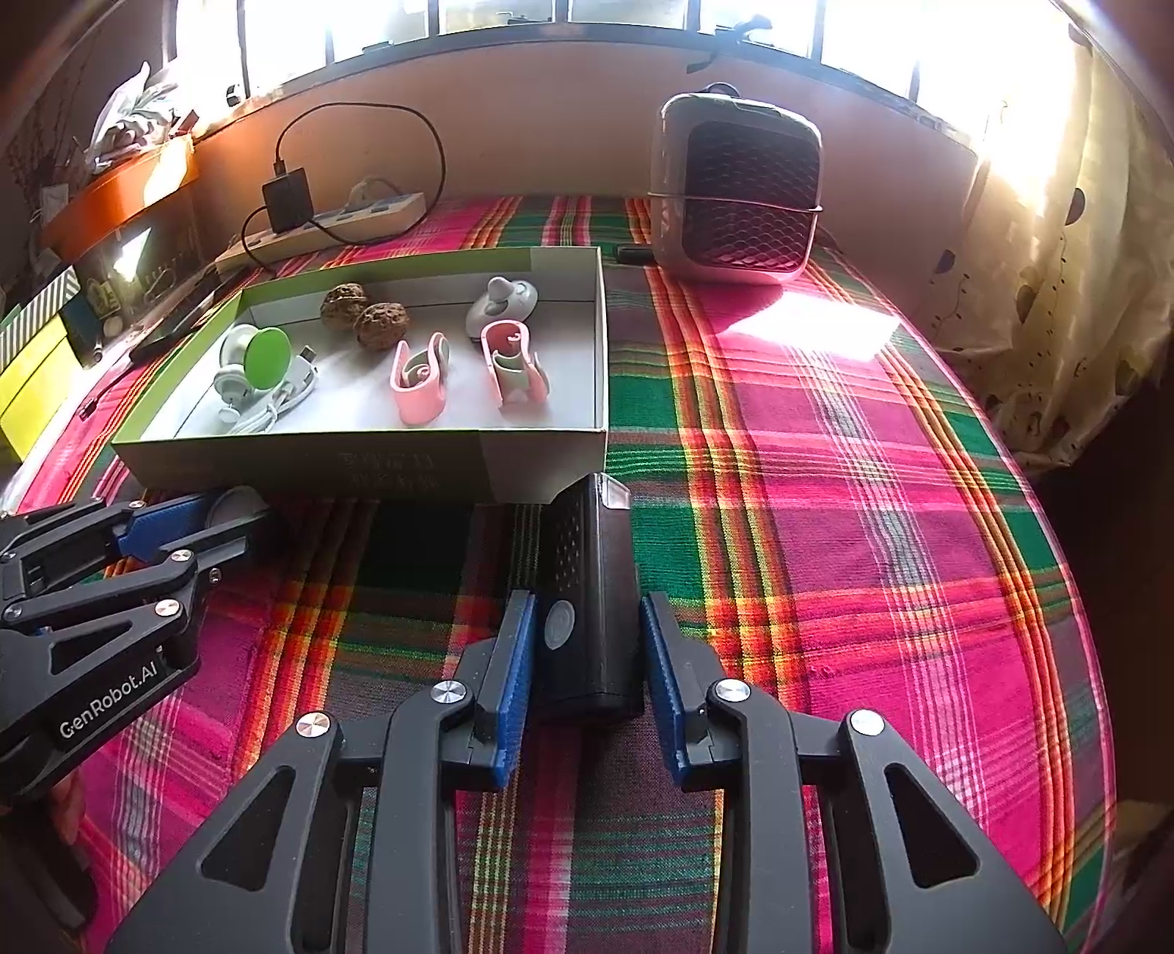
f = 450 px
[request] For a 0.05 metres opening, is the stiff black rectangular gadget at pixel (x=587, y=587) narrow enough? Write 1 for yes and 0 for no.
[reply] 1
